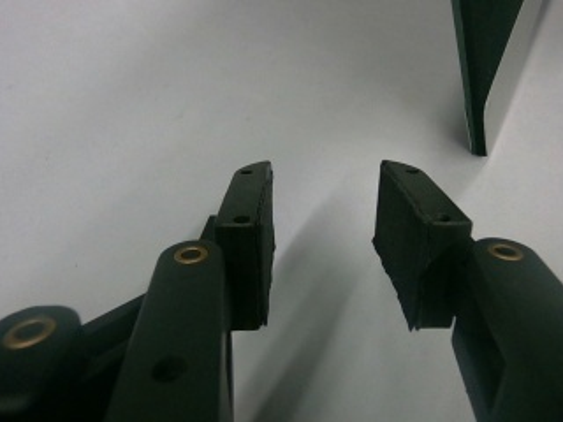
Depth reading at the surface at (352, 387)?
[A] 286 millimeters [B] 105 millimeters [C] 173 millimeters
[B]
Less than 90 millimeters between the lens and the surface at (252, 145)?
[A] Yes [B] No
[B]
From the surface at (67, 252), how far is the surface at (402, 115)?
[A] 90 millimeters [B] 128 millimeters
[B]
From the camera, how far is the surface at (305, 120)?
[A] 213 millimeters [B] 146 millimeters
[B]
